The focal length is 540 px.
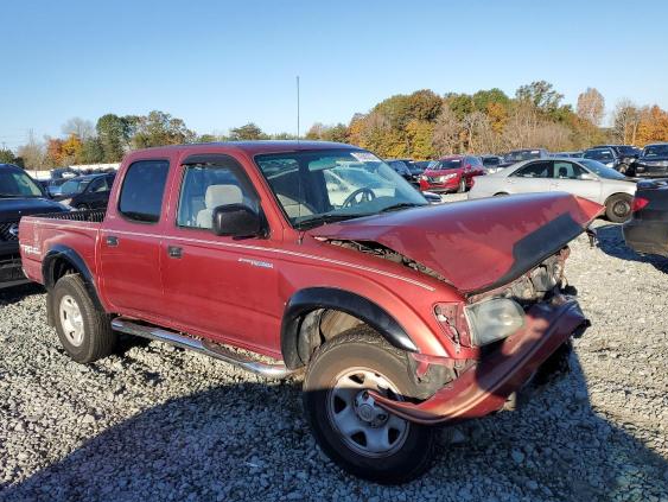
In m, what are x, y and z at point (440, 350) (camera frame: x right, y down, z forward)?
(0.54, 0.50, 2.74)

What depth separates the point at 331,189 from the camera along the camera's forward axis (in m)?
4.07

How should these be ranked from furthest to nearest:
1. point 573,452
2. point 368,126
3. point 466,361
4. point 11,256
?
1. point 368,126
2. point 11,256
3. point 573,452
4. point 466,361

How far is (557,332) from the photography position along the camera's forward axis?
3037 millimetres

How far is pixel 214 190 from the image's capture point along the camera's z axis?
4015 mm

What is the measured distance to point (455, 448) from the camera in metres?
3.54

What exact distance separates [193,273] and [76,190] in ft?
54.5

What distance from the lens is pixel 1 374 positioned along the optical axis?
500cm

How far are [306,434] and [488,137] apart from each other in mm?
56481

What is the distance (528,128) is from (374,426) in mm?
56770

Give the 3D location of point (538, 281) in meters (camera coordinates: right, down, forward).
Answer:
(1.35, 0.20, 3.63)

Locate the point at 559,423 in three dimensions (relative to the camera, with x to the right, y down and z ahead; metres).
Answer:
(1.58, 1.20, 3.83)

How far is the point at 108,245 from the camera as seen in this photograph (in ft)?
15.3

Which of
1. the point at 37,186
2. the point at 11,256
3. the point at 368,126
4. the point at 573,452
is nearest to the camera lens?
the point at 573,452

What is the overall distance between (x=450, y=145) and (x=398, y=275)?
58.9 metres

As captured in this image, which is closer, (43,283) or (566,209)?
(566,209)

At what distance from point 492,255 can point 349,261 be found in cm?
78

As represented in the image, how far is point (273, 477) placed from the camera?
330cm

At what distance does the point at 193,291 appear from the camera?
3.99 meters

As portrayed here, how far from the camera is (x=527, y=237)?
3236mm

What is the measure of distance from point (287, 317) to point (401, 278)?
800 millimetres

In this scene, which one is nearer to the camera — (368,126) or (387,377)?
(387,377)

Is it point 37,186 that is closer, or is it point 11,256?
point 11,256
